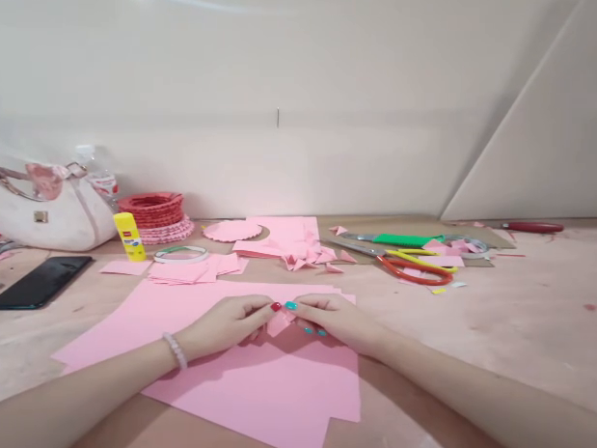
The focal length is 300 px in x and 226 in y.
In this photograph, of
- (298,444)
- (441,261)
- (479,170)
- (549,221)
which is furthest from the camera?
(549,221)

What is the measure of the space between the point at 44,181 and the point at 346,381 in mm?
644

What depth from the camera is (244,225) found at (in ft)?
2.233

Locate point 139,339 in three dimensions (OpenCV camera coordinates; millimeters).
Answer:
(-190, 183, 322)

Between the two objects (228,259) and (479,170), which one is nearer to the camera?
(228,259)

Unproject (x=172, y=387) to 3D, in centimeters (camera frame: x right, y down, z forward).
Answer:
(-12.0, 20.9, 25.6)

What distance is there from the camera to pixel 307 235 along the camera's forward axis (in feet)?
2.042

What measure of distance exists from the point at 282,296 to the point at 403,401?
206mm

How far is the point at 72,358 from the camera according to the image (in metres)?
0.288

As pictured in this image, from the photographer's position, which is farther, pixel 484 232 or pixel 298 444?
pixel 484 232

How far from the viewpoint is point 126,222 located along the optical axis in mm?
474

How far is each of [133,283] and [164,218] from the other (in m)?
0.199

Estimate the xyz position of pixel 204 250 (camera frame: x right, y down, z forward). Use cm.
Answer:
(-17.7, 6.4, 54.8)

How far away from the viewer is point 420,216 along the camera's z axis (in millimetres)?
754

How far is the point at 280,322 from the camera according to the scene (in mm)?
320

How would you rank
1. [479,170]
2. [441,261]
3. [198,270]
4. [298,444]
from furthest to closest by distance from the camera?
[479,170]
[441,261]
[198,270]
[298,444]

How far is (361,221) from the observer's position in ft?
2.318

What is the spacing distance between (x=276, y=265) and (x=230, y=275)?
0.084m

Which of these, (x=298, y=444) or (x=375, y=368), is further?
(x=375, y=368)

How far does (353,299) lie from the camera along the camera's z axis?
1.404 feet

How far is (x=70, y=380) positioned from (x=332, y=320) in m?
0.249

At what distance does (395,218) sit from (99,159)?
25.74 inches

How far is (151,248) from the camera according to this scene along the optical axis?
55.6 cm
